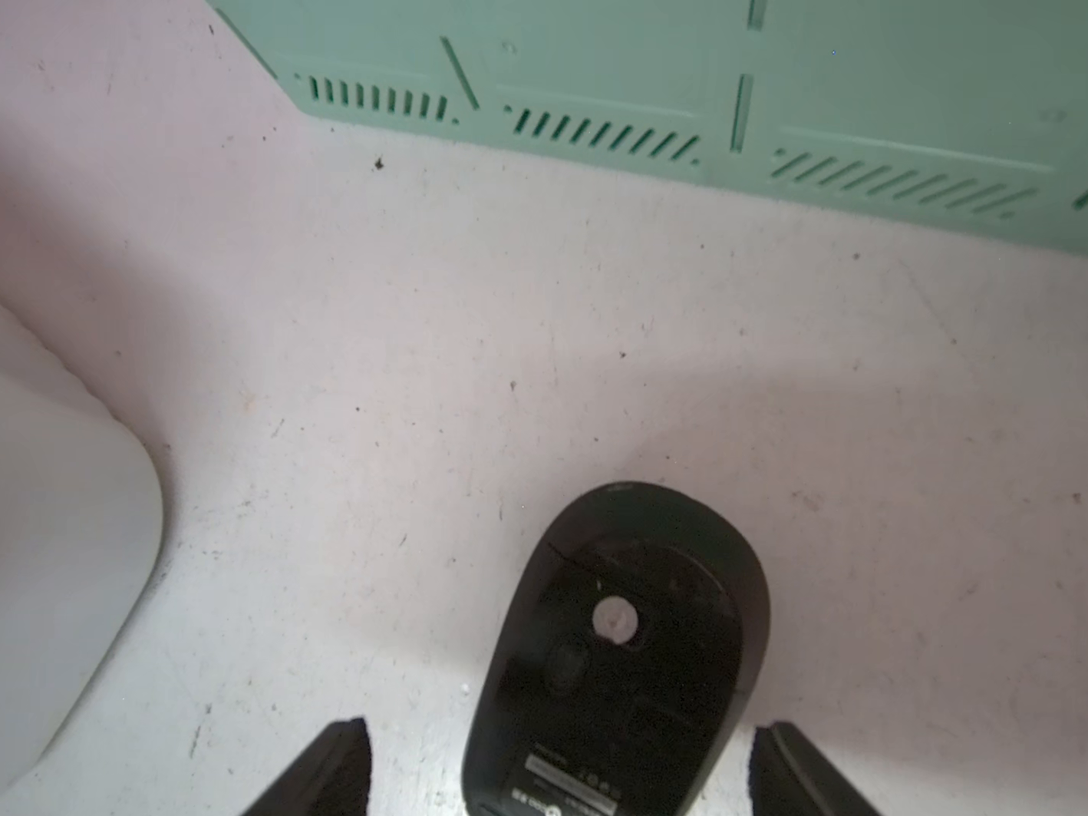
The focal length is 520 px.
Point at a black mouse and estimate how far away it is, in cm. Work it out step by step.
Pixel: (622, 673)
Endpoints: (499, 636), (726, 740)
Size in the image = sqrt((726 - 499)^2 + (740 - 636)^2) = 250 px
Actual size ≈ 5.8 cm
Depth = focal length * actual size / size in the image = 520 * 5.8 / 250 = 12.1 cm
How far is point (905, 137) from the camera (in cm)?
12.1
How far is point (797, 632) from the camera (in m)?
0.140
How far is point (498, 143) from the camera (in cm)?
17.4
